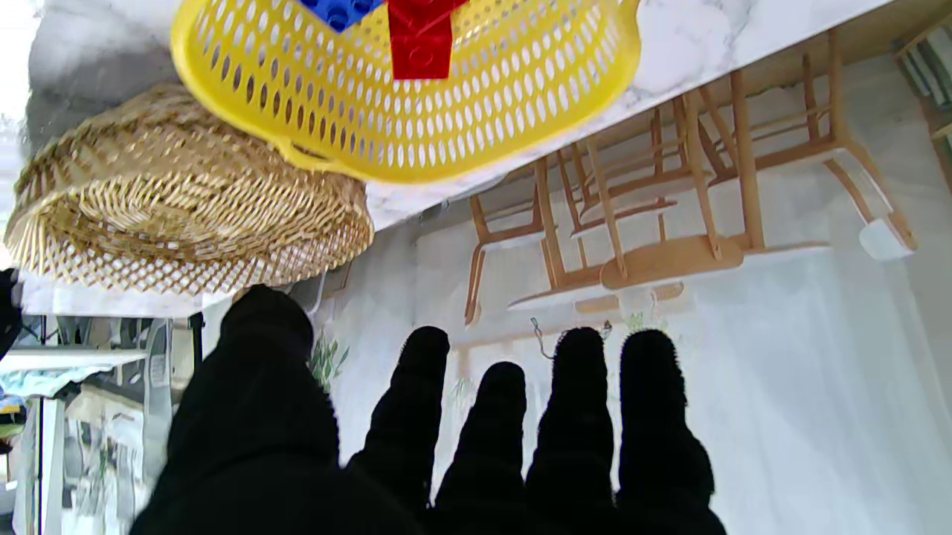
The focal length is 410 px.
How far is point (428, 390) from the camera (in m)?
0.127
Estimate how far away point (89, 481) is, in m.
2.095
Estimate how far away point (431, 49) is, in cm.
21.5
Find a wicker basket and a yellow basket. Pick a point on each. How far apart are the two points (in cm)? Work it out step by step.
Wicker basket: at (166, 206), depth ~ 37.2 cm
Yellow basket: at (292, 79), depth ~ 20.2 cm
Offset across the image ~ 19.2 cm
Depth offset = 37.2 - 20.2 = 17.0 cm
Distance = sqrt(offset across the image**2 + depth offset**2) = sqrt(19.2**2 + 17.0**2) = 25.6 cm
